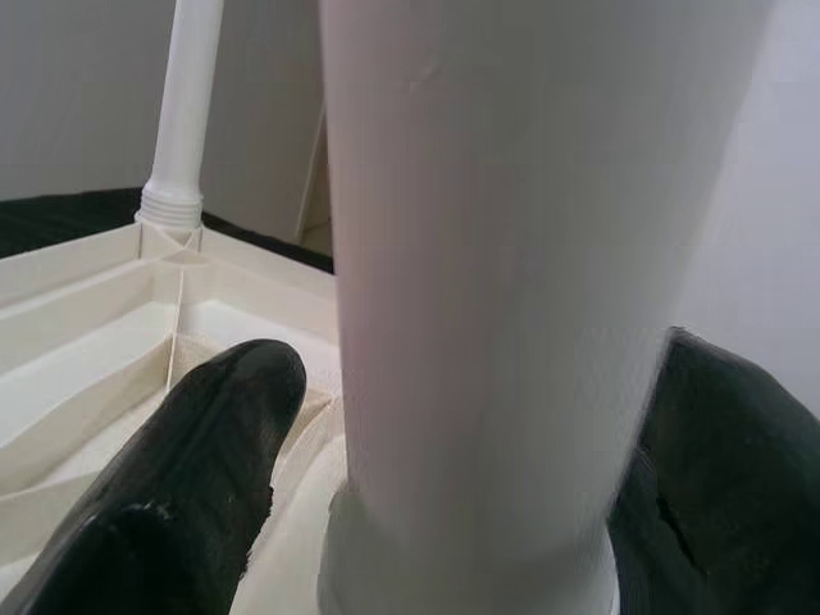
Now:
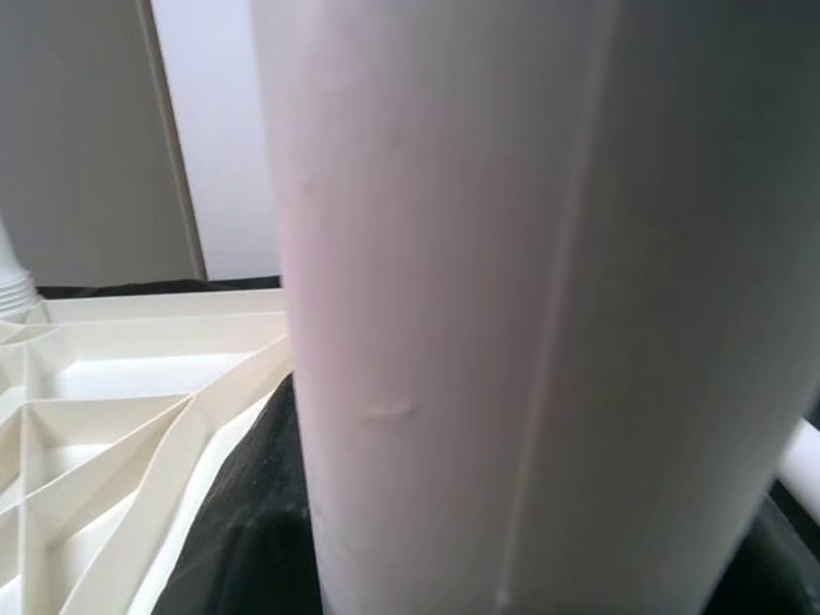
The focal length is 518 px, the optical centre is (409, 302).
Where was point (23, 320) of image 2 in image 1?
[183, 242]
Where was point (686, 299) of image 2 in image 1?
out of view
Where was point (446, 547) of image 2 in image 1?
out of view
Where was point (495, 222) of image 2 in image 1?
out of view
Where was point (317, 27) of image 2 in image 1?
out of view
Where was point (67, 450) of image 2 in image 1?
hidden
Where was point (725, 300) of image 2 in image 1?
out of view
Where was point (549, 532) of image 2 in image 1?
out of view
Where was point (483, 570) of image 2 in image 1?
out of view
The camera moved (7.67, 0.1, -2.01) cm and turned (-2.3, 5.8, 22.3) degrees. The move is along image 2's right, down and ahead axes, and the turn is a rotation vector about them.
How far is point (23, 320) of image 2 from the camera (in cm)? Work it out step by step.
In image 1: (183, 242)
Lens distortion: small
Without the rotation = (183, 242) rotated by (2.3, -5.8, -22.3) degrees = (108, 324)
Shift in x = 108 - 23 = 85 px
Pixels from centre = 108 - 409 = -301 px
Depth = (focal length · move right - pixels from centre · move ahead) / shift = (518 · 7.67 - (-301) · (-2.01)) / 85 = (3973.06 - 605.01) / 85 = 3368.05 / 85 = 39.6 cm
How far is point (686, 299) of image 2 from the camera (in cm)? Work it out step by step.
In image 1: out of view, so can't triangulate
Estimated depth ≈ 4.9 cm
